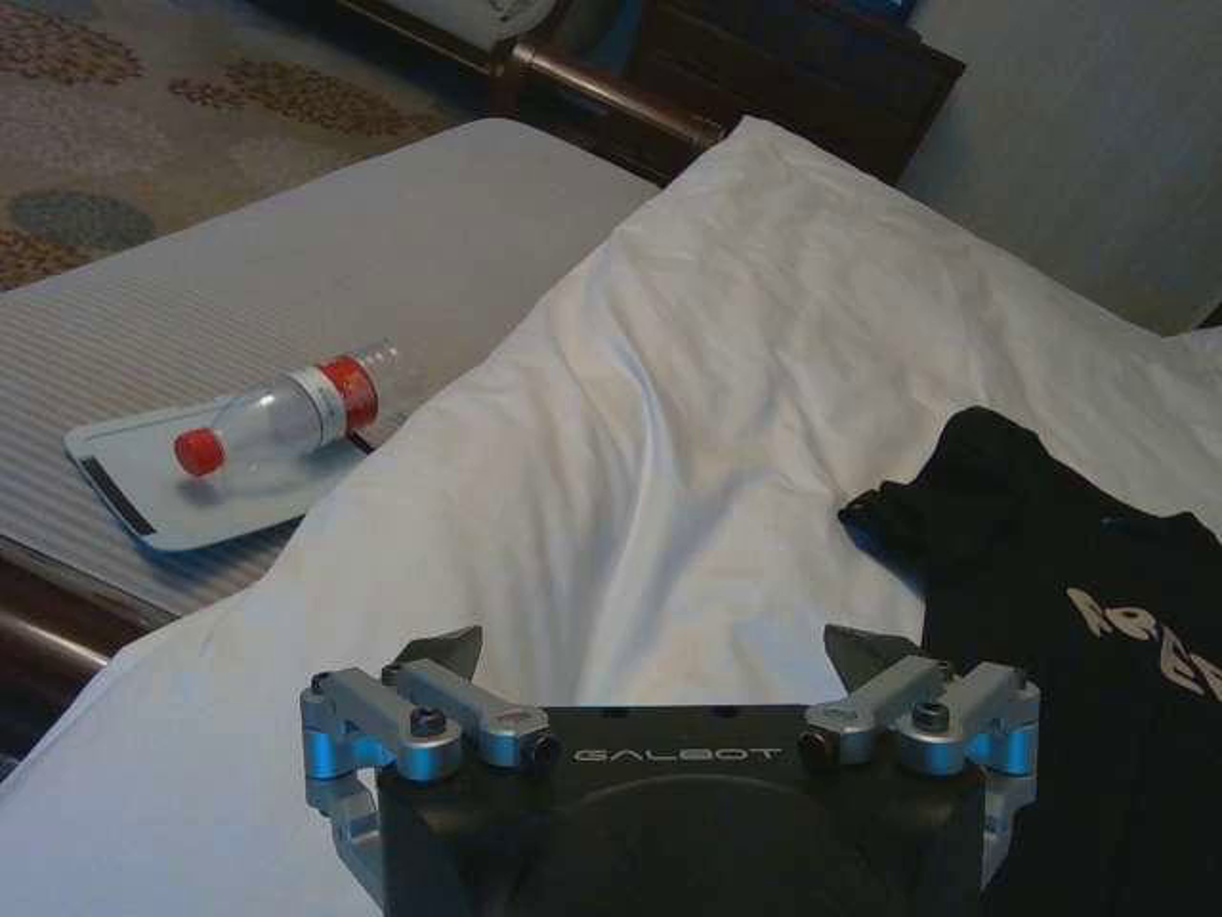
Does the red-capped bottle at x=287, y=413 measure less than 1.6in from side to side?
Nope
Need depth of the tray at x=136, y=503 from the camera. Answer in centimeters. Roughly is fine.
Approximately 51cm
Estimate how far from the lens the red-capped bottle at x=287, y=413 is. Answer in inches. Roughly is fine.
Approximately 22in
